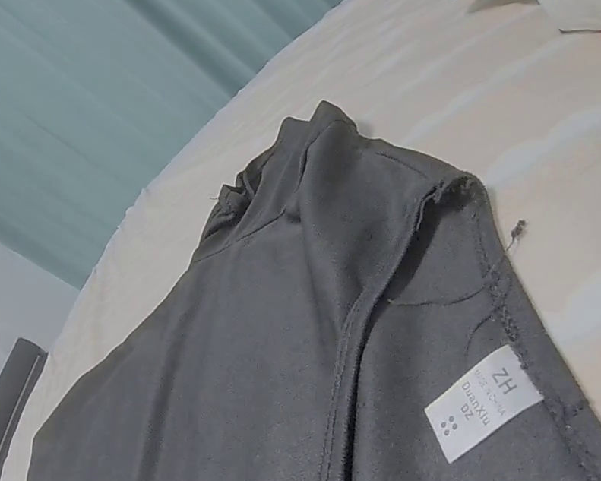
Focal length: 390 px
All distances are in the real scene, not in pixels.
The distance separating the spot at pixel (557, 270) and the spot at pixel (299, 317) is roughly 115 mm.
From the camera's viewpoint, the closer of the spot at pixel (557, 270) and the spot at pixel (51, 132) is the spot at pixel (557, 270).
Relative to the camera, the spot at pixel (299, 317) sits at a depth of 183 mm.
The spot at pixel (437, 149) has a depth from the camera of 194 mm.
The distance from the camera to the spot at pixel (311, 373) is 153 mm.
